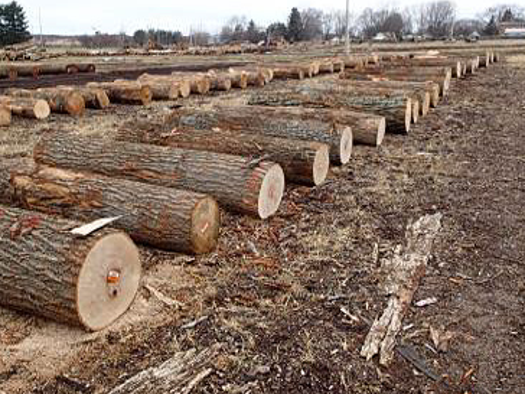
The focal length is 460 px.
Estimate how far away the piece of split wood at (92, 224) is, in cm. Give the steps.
Endpoints: (72, 234), (121, 216)
Physical size ≈ 38.6 cm
Size in pixels = √((121 - 72)² + (234 - 216)²) = 52 px
Distance from the camera = focal length · physical size / size in pixels = 460 · 38.6 / 52 = 341.5 cm
